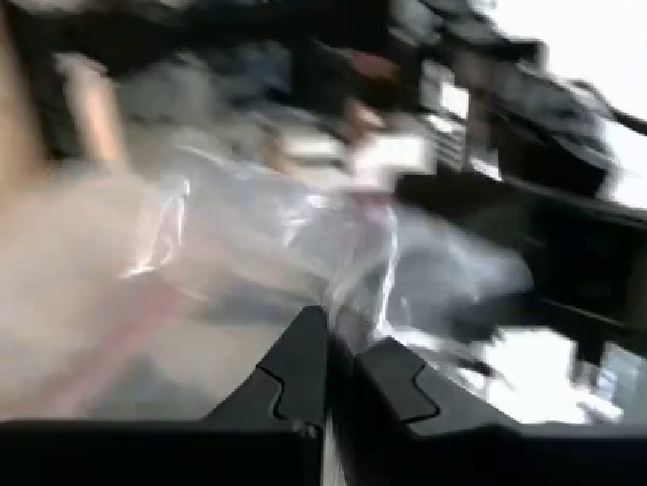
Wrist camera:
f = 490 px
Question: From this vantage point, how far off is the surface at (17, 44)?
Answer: 504 mm.

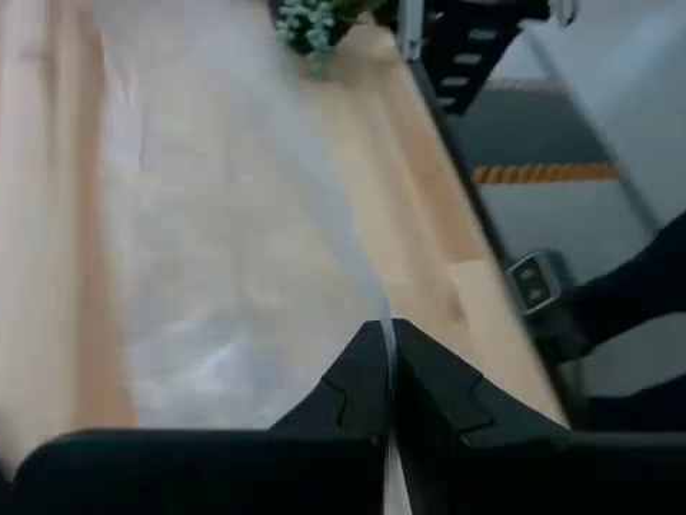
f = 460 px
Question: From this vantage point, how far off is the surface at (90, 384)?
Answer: 297 mm.

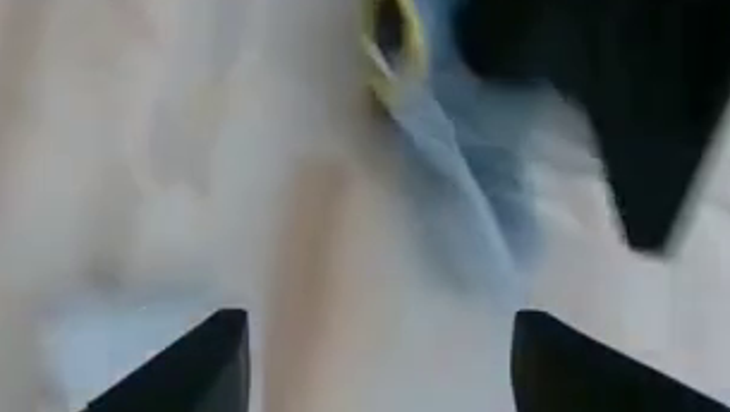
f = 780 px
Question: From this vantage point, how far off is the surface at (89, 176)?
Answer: 396 mm.

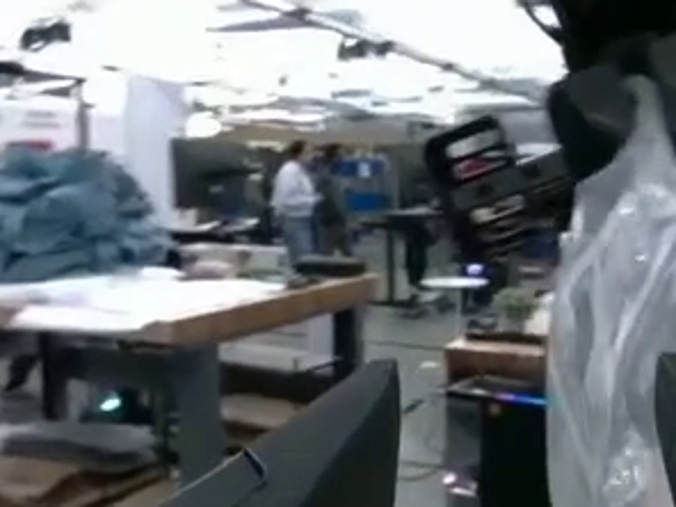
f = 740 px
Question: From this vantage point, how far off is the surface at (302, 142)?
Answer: 5453 mm.

